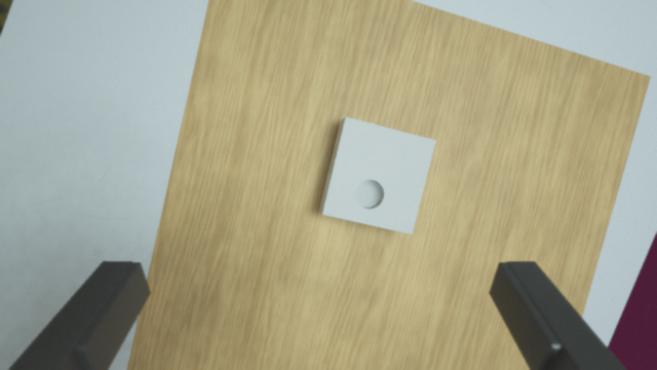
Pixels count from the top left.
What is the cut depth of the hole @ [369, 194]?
0.011 meters

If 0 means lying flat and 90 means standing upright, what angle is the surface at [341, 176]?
0 degrees

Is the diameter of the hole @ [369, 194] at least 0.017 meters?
yes

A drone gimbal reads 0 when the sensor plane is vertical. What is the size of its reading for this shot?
82 degrees

